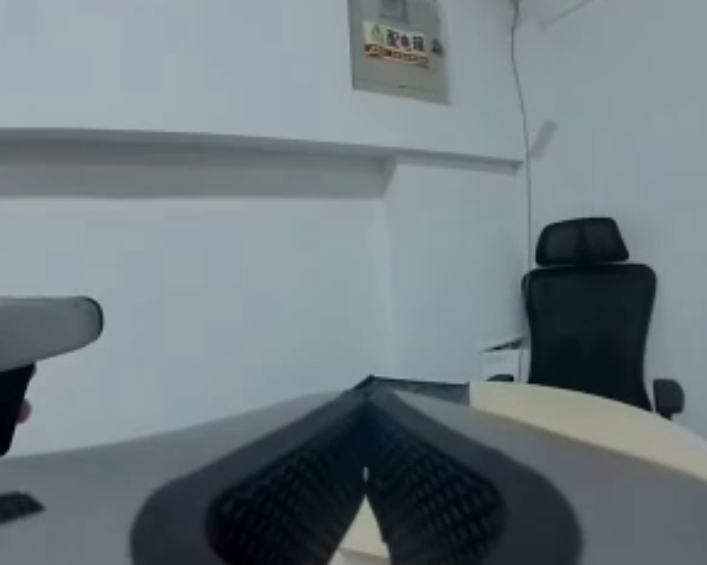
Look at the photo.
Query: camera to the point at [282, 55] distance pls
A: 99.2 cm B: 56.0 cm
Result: A
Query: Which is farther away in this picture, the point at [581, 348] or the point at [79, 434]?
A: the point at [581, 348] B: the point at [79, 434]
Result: A
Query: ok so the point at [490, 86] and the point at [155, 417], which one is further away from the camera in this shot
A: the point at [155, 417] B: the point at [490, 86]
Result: B
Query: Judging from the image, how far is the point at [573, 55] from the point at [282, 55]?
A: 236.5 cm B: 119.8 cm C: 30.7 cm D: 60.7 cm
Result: B
